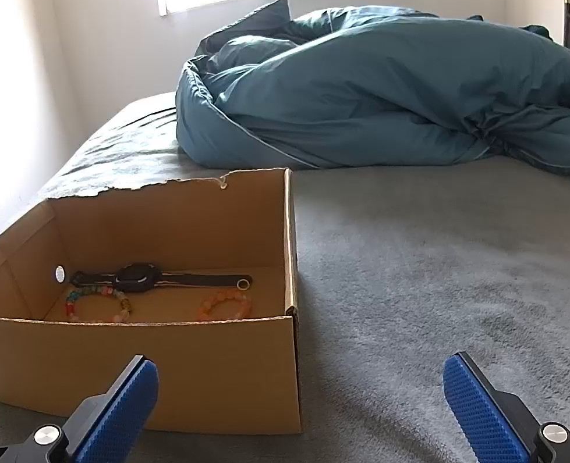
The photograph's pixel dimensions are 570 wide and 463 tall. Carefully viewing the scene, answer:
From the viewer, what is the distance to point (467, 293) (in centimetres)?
31.7

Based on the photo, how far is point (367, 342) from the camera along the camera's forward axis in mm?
279

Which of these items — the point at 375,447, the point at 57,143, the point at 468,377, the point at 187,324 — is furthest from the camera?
the point at 57,143

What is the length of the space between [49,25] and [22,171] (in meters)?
0.947

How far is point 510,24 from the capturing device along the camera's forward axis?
1.594m

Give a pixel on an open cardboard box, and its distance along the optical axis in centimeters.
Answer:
(216,374), 18.0 centimeters

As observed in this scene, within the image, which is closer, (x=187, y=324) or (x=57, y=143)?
(x=187, y=324)

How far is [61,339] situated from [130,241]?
0.744ft

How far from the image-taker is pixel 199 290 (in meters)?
0.371

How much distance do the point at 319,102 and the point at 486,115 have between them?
0.358 meters

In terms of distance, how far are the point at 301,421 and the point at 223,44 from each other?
3.193 ft

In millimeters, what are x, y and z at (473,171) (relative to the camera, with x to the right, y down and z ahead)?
(345, -117, 590)

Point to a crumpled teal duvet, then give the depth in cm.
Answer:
[397,101], 59.3 cm

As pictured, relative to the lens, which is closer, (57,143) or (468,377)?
(468,377)

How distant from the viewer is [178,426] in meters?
0.208

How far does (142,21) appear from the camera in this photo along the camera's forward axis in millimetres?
1701

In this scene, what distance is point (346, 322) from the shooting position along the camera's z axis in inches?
12.02

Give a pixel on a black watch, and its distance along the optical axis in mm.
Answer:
[142, 278], 370 mm

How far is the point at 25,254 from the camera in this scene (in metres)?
0.317

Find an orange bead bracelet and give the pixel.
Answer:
(226, 306)

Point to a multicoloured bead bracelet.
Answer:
[95, 303]

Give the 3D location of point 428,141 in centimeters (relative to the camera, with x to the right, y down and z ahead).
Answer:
(26.8, -17.4, 62.2)
